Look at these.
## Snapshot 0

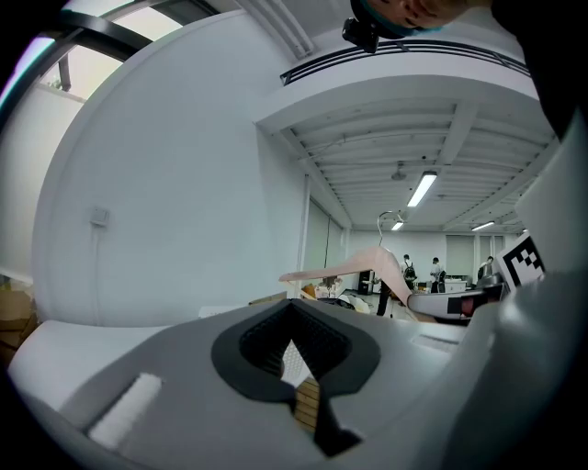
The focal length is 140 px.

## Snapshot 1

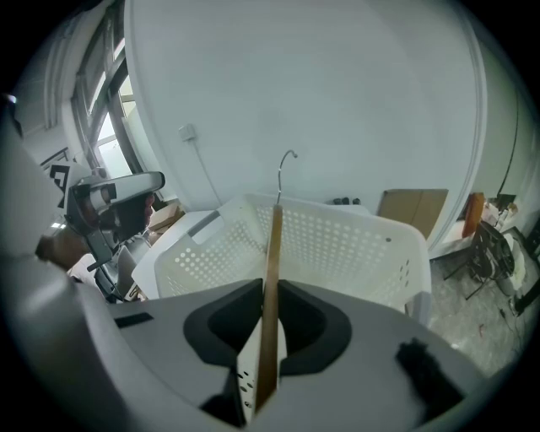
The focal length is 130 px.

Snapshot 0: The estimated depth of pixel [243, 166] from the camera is 1.031 m.
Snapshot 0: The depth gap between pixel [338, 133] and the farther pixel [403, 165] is 0.246 m.
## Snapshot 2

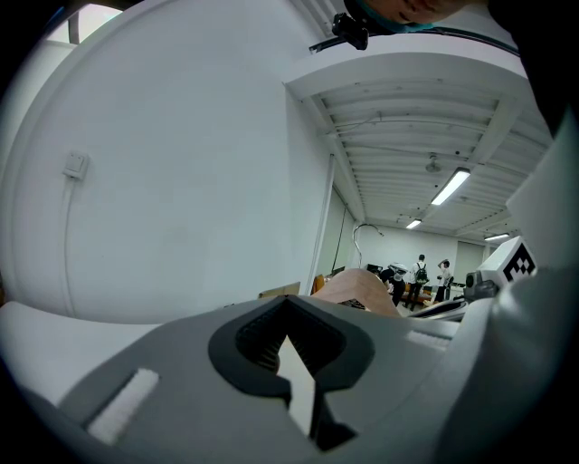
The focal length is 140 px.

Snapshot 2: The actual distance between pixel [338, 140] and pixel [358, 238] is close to 4.332 m.
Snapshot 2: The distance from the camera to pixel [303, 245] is 1.406 m.
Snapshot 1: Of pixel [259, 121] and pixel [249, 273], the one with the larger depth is pixel [259, 121].
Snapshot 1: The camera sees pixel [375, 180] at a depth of 0.572 m.
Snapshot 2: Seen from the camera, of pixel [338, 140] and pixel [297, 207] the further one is pixel [338, 140].
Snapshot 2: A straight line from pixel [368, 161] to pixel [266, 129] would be 1.855 m long.
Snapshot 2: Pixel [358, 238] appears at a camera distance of 4.991 m.
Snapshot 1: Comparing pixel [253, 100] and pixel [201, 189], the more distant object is pixel [201, 189].
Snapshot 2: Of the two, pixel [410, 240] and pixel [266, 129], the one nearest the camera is pixel [266, 129].
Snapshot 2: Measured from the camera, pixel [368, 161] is 1.854 m away.
